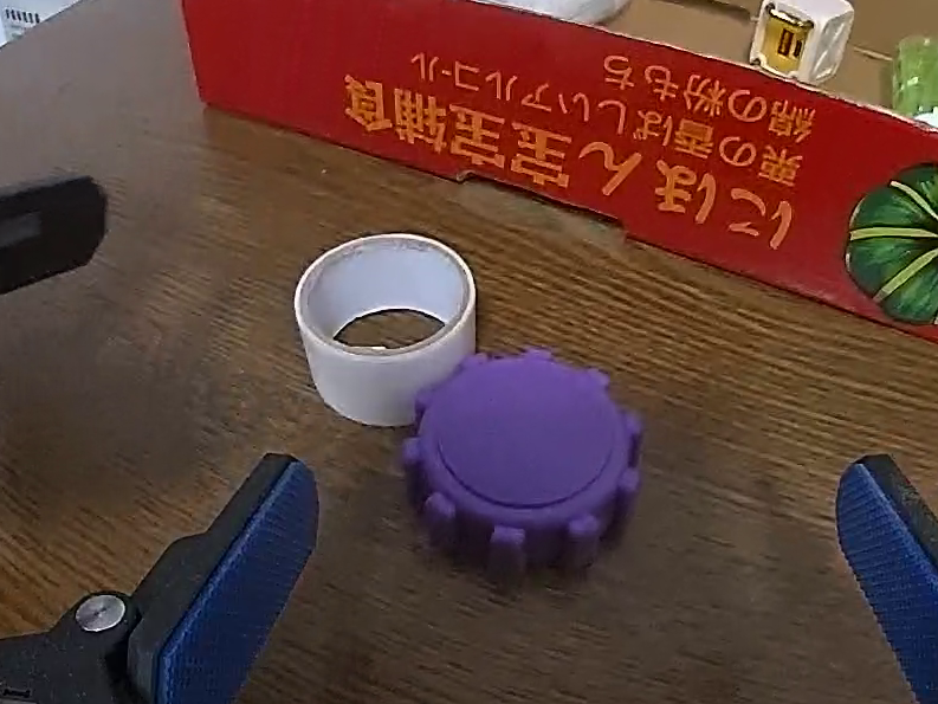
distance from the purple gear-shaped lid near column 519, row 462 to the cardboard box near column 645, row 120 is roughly 0.101 m
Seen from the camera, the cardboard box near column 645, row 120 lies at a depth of 0.198 m.
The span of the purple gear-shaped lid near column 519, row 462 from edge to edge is 0.050 m.
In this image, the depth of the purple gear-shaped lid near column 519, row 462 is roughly 0.146 m.
